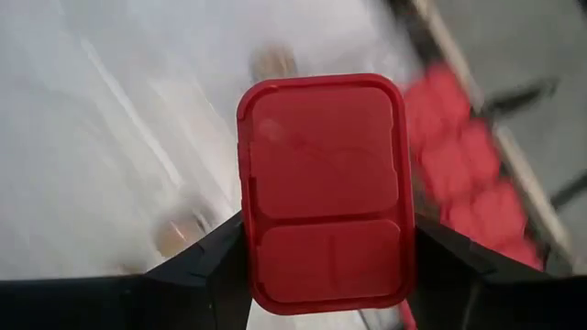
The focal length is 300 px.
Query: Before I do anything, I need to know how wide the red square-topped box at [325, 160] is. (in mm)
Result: 45 millimeters
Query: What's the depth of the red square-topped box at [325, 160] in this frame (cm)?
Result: 7.9 centimeters
